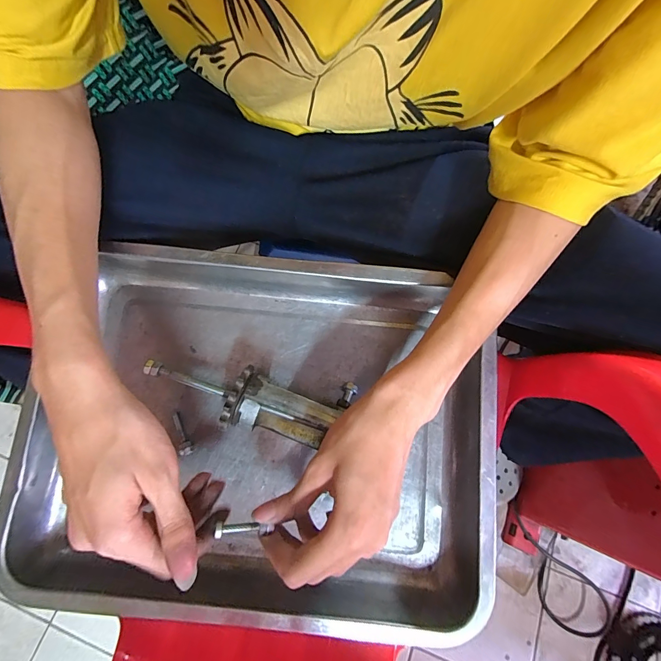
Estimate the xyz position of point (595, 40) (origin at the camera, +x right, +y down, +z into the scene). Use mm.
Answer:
(148, -163, 193)

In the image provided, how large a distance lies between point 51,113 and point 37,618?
830 mm

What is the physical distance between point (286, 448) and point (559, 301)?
1.015 ft

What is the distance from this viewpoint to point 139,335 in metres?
0.341

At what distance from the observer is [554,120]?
0.228 metres

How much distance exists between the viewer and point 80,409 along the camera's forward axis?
20.3 cm

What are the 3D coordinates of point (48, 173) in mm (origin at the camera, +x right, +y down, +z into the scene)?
(-196, -110, 235)

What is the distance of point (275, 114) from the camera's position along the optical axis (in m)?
0.360

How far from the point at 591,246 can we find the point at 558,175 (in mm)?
130

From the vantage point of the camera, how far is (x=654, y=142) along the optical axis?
0.215m

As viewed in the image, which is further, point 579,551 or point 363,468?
point 579,551

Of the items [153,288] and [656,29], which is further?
[153,288]

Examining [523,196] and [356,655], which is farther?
[356,655]

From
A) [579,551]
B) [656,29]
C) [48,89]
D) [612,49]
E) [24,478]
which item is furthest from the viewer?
[579,551]

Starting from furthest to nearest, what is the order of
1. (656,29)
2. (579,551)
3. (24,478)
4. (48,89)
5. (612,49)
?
1. (579,551)
2. (24,478)
3. (48,89)
4. (612,49)
5. (656,29)

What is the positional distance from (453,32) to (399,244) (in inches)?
6.35

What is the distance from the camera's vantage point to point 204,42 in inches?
10.87

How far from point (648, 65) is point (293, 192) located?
27.1 centimetres

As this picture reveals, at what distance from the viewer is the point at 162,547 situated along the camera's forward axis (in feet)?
0.701

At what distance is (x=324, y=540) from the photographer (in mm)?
218

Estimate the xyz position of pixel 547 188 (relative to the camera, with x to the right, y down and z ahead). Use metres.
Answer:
(0.159, -0.105, 0.257)

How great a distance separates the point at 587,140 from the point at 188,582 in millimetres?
363

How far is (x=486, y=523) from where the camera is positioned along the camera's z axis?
0.285 meters
